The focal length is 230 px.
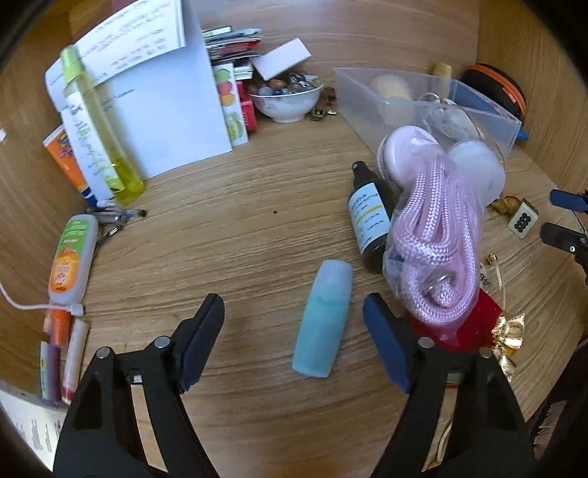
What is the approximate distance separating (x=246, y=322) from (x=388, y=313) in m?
0.085

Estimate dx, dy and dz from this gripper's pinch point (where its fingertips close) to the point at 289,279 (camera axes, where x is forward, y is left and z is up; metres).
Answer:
(0.018, 0.003, 0.008)

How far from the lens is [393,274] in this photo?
0.092 meters

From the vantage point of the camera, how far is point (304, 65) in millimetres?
287

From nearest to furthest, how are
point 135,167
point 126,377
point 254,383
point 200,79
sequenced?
point 126,377, point 254,383, point 200,79, point 135,167

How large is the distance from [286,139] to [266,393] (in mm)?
263

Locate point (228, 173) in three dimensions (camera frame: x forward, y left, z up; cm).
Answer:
(23.0, 7.1, 7.1)

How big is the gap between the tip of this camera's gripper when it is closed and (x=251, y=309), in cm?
2.9

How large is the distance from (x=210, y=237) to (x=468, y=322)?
0.197 m

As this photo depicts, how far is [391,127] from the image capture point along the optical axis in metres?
0.185

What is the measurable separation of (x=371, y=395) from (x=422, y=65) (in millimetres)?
519

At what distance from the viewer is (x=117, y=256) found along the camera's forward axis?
174 millimetres

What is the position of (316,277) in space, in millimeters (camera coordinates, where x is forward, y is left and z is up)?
(137, -14, -24)

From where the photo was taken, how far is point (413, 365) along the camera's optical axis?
60 millimetres

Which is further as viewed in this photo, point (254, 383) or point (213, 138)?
point (213, 138)

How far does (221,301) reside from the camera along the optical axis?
10.8 centimetres

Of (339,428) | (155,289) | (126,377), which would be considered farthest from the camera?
(155,289)

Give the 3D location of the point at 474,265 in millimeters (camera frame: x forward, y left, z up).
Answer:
(101, -106, -16)

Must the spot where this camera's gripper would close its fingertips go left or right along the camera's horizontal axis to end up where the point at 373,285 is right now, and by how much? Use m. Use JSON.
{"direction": "right", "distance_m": 0.052}

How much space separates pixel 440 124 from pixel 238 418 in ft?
0.994

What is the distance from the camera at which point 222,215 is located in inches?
7.53

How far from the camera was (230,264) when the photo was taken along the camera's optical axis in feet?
0.524

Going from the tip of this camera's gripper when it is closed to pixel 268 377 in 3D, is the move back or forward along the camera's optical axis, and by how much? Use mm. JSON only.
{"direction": "back", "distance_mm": 20}

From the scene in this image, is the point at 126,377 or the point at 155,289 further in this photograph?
the point at 155,289

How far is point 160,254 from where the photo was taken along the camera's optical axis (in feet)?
0.558

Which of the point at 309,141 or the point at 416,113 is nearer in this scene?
the point at 416,113

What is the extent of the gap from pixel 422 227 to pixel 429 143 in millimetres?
90
